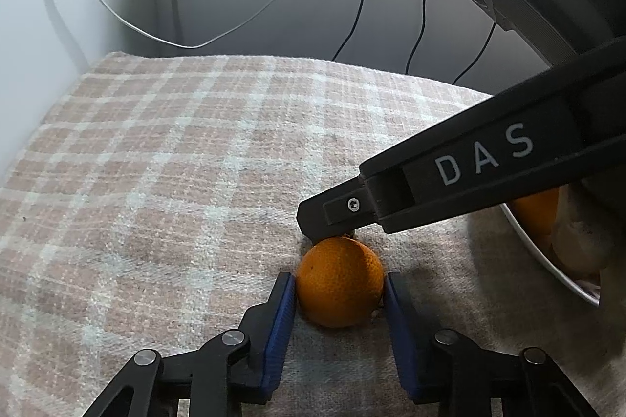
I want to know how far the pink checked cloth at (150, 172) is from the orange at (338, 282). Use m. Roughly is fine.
0.13
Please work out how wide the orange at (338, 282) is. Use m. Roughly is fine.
0.03
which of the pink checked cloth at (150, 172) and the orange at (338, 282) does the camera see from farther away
pink checked cloth
